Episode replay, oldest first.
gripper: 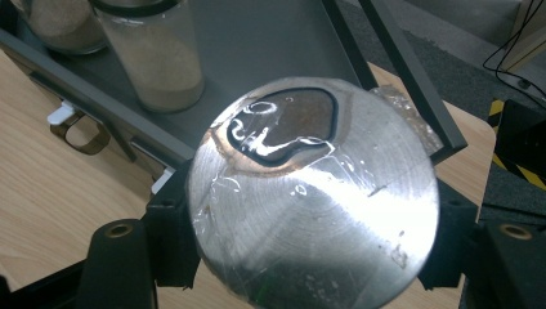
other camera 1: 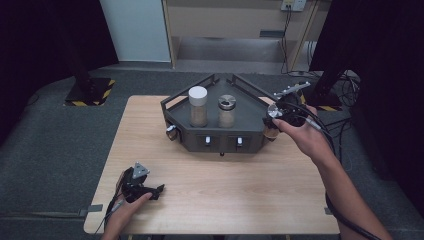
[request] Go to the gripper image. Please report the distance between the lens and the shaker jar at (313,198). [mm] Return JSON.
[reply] {"value_mm": 68}
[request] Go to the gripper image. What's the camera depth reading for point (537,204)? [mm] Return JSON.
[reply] {"value_mm": 1143}
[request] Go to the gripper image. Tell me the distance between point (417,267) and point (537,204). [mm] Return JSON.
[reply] {"value_mm": 1520}
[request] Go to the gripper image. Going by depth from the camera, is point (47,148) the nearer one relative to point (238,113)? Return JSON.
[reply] {"value": false}
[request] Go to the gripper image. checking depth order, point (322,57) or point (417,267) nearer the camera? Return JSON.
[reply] {"value": "point (417,267)"}
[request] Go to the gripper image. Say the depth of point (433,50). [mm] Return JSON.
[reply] {"value_mm": 1480}
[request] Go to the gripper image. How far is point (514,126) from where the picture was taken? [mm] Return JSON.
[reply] {"value_mm": 1295}
